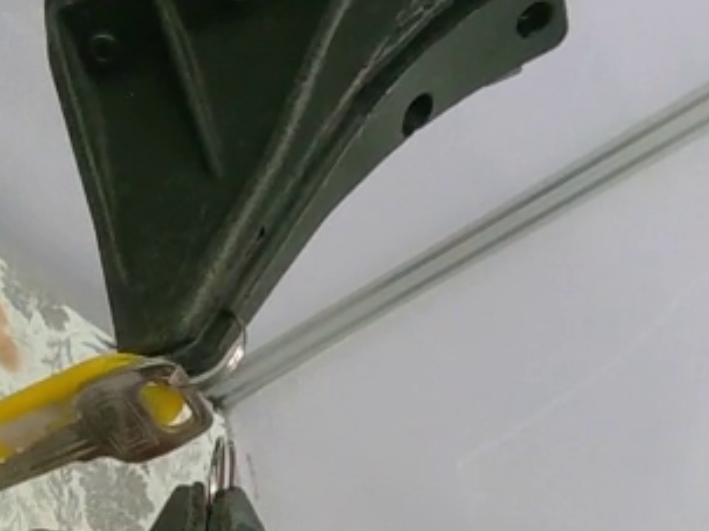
Question: I want to know how far the surface at 317,309 is from the yellow-headed key at 73,419.
a: 471 centimeters
b: 93 centimeters
c: 274 centimeters
d: 159 centimeters
Answer: b

Question: Is the surface at 317,309 more in the foreground than the surface at 24,464?
a: Yes
b: No
Answer: b

Question: State how much farther from the camera the surface at 139,485 is than the surface at 111,422.
a: 38 centimeters
b: 66 centimeters
Answer: b

Question: So how far away from us is the surface at 1,249 in this picture?
a: 40 centimeters
b: 85 centimeters
c: 181 centimeters
d: 19 centimeters
Answer: b

Question: What is the Euclidean distance between the surface at 24,464 and the surface at 111,422?
a: 2 centimeters
b: 3 centimeters
c: 5 centimeters
Answer: a

Question: Quick one: depth of the yellow-headed key at 73,419?
a: 15 centimeters
b: 8 centimeters
c: 26 centimeters
d: 47 centimeters
Answer: a

Question: What's the distance to the surface at 347,45 from the camera position?
a: 36 centimeters
b: 4 centimeters
c: 8 centimeters
d: 17 centimeters
Answer: d

Question: For this image, determine the depth of the surface at 398,5.
a: 189 centimeters
b: 40 centimeters
c: 18 centimeters
d: 86 centimeters
Answer: c

